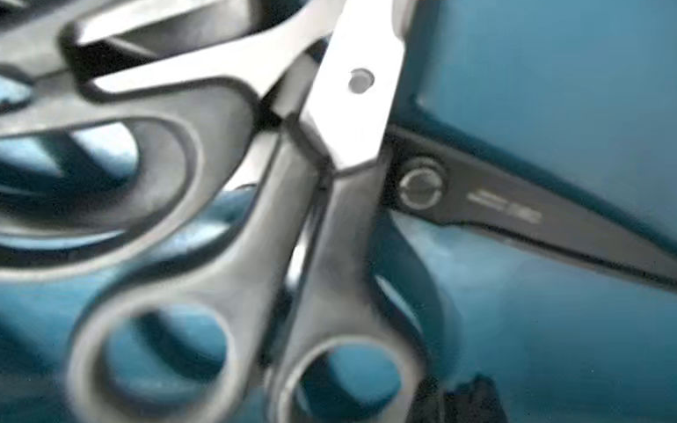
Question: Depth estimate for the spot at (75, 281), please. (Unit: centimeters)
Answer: Somewhere near 13.5 cm.

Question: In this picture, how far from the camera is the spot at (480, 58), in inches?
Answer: 4.1 in or so.

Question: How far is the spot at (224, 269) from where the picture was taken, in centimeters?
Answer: I'd estimate 11.4 cm.

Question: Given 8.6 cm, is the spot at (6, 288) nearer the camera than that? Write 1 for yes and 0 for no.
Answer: 0

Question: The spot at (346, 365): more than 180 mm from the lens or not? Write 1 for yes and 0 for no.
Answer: 0

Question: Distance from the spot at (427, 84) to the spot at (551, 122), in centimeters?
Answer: Straight line: 2.5 cm.

